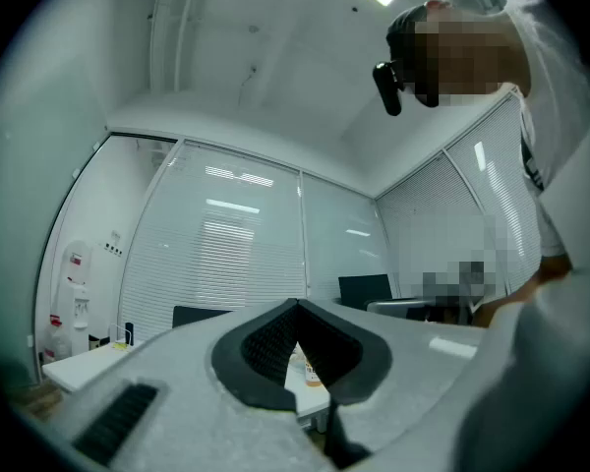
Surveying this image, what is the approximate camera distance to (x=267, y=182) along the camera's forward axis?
1335 mm

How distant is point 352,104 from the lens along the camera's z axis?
5.974 feet

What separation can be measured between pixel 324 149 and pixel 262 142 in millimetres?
1000

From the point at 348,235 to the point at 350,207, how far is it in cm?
40.4

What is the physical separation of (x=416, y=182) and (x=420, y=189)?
10.9 centimetres

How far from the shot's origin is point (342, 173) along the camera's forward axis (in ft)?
6.366

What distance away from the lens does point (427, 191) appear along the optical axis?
133.9 cm

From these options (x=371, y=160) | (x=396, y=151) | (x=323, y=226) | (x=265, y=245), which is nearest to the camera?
(x=265, y=245)

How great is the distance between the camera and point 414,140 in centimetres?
138.8

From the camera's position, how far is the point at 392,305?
15.8 centimetres

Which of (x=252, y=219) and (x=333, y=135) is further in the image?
(x=333, y=135)

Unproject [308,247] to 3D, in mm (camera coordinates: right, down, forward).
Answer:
(112, 96, 1244)

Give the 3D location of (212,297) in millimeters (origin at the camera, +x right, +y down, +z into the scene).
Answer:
(-504, 385, 820)

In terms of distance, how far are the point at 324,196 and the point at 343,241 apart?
1.777 ft

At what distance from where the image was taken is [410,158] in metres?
1.479

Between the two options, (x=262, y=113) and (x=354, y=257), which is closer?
(x=354, y=257)

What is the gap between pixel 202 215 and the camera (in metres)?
0.958

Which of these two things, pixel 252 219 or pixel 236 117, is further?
pixel 236 117

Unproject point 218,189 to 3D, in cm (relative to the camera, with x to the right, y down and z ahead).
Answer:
(-61.9, -37.3, 108.8)

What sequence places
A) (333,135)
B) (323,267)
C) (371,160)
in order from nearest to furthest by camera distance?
(323,267), (371,160), (333,135)

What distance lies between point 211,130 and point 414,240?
2579 mm

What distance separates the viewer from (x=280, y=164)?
1.458 metres

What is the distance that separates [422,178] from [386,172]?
0.538 metres
